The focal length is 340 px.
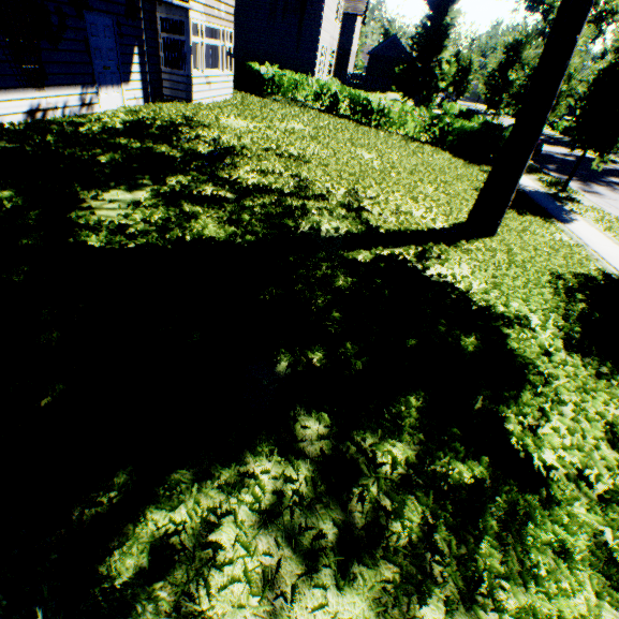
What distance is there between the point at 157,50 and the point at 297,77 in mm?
9714

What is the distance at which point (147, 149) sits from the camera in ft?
24.6

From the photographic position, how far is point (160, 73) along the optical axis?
1172 cm

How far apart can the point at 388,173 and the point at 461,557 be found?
36.7 ft

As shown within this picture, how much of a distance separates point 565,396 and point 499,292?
242cm

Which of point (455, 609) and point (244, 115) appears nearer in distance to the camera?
point (455, 609)

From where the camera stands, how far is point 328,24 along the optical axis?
74.4 ft

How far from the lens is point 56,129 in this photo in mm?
7214

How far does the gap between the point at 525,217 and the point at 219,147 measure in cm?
1012

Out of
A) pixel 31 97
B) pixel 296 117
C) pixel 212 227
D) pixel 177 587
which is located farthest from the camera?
pixel 296 117

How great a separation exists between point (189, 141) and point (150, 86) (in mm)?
4643

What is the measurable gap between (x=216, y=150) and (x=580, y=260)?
1015 centimetres

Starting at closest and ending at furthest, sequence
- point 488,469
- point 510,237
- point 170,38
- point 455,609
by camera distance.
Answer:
1. point 455,609
2. point 488,469
3. point 510,237
4. point 170,38

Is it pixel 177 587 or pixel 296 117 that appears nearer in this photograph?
pixel 177 587

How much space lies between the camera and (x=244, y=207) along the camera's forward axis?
6176 millimetres

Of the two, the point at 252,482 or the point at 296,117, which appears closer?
the point at 252,482

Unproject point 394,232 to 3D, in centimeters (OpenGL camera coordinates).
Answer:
(176, 163, -719)

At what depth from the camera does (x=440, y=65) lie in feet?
123

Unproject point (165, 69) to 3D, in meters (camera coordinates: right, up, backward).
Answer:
(-5.11, 8.52, -11.75)

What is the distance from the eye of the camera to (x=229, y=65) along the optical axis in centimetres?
1476

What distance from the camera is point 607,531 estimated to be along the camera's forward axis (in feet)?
10.3

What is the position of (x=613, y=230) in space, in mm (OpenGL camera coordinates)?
(10466, 2773, -12132)

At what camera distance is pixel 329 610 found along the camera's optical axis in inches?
84.3
